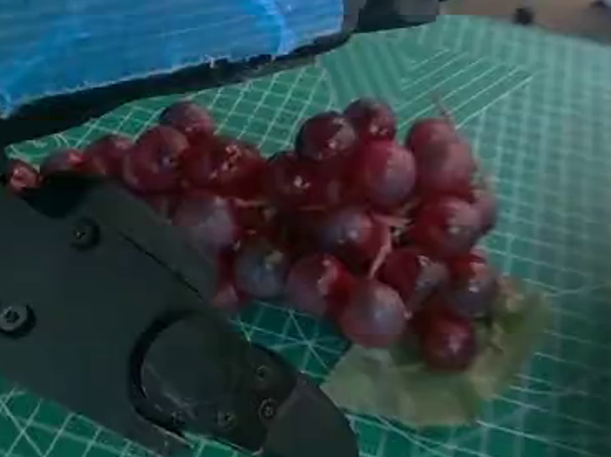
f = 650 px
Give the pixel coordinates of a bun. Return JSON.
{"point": null}

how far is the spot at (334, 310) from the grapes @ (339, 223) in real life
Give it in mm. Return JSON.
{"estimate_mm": 23}

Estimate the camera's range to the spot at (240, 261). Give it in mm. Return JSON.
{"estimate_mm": 185}

